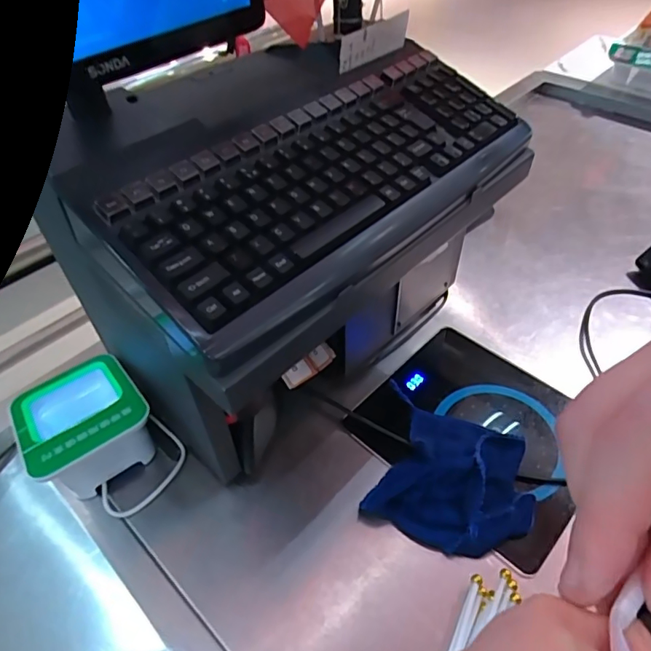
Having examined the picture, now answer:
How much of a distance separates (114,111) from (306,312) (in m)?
0.22

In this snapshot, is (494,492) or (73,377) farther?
(73,377)

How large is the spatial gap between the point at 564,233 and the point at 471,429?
40.2 centimetres

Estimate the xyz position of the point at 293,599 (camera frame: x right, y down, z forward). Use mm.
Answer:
(-27, 233, 415)

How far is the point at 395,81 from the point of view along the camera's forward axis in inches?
18.11

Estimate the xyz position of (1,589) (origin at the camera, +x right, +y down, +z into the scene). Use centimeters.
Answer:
(-30.0, 24.4, 45.3)

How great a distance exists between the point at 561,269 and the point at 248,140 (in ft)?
1.66

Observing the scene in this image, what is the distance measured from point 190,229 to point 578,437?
26.3cm

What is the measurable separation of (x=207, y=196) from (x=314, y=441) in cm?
29.5

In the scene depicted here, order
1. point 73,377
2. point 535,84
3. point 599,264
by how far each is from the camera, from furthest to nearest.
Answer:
point 535,84
point 599,264
point 73,377

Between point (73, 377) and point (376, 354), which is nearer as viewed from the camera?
point (73, 377)

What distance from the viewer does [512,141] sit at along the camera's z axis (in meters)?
0.47

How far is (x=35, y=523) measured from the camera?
48.6 centimetres

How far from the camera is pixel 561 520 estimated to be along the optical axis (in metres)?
0.45

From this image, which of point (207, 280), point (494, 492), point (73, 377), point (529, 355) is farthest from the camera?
point (529, 355)

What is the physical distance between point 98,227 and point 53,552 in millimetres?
331

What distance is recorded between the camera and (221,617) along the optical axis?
40.7 cm

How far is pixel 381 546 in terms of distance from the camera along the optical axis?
1.479 ft

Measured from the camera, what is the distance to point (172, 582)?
16.85 inches

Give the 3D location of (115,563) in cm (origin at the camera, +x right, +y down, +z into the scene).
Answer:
(-19.1, 21.6, 44.4)

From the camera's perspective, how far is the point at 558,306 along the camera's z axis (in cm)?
63.9

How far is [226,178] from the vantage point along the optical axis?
1.155 ft

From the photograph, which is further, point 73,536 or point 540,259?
point 540,259
